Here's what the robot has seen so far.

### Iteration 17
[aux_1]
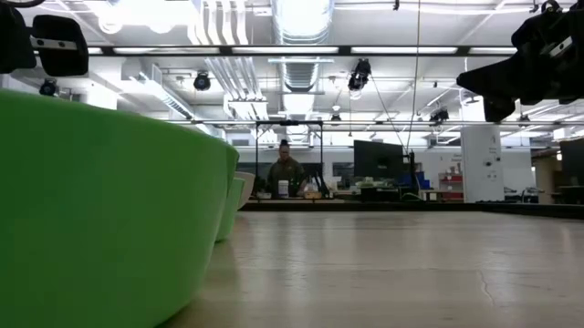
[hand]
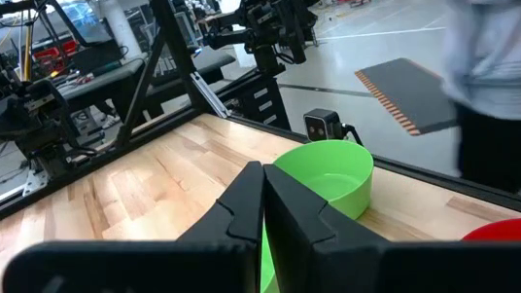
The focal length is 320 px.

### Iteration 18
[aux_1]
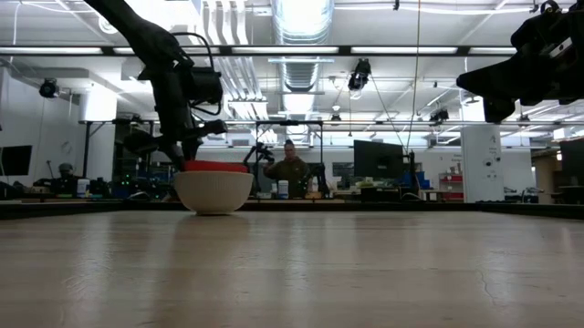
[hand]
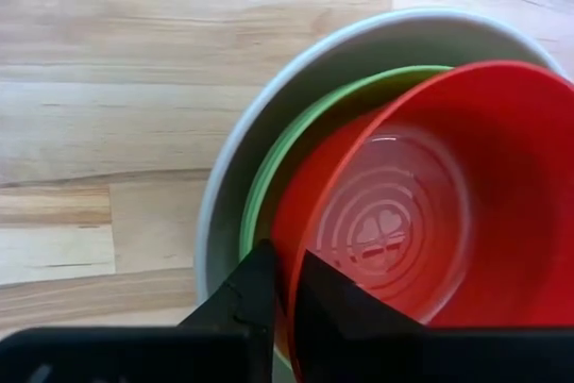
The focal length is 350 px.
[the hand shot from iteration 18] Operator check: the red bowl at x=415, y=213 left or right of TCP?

Right.

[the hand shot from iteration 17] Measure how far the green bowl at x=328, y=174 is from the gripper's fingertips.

Around 11.3 inches.

